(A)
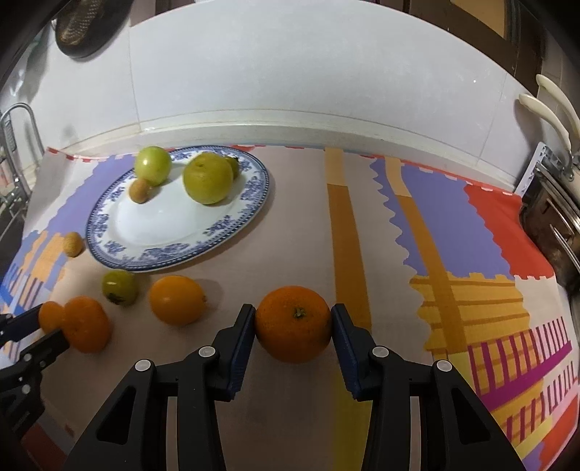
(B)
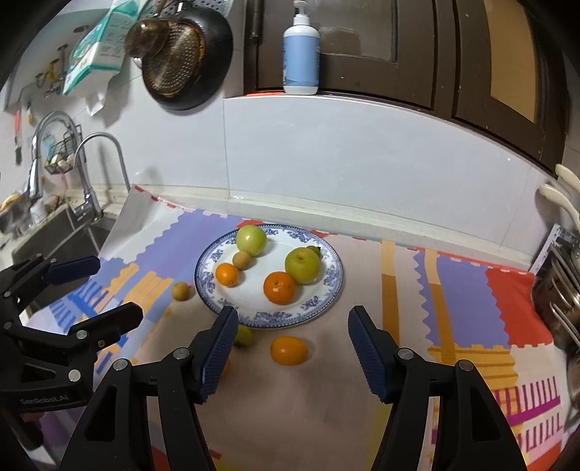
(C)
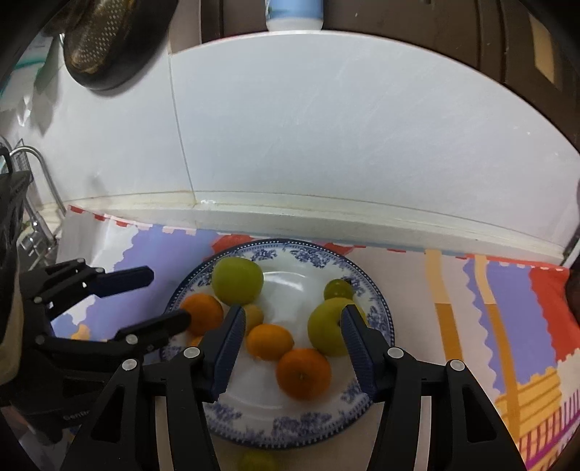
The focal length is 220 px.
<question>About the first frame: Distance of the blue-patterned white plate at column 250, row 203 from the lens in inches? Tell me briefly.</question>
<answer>Close to 7.9 in.</answer>
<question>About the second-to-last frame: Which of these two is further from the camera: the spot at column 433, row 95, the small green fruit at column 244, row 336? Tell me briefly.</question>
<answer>The spot at column 433, row 95 lies farther out.</answer>
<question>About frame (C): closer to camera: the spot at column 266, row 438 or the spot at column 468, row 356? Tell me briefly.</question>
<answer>The spot at column 266, row 438, by the look of it.</answer>
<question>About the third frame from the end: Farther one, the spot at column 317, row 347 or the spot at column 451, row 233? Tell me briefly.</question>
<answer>It would be the spot at column 451, row 233.</answer>
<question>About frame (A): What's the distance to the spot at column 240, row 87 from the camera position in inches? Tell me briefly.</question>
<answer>Around 9.4 in.</answer>
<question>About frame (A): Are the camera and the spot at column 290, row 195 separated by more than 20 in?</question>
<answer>No</answer>
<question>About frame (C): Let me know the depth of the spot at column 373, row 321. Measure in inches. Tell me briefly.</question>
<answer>It's about 7.5 in away.</answer>
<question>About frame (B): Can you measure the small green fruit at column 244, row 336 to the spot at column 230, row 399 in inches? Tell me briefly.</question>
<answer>Around 2.8 in.</answer>
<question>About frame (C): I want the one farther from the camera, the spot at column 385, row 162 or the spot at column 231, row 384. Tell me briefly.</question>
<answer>The spot at column 385, row 162.</answer>
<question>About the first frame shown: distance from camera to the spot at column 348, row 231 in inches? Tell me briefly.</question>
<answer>Its depth is about 7.9 in.</answer>
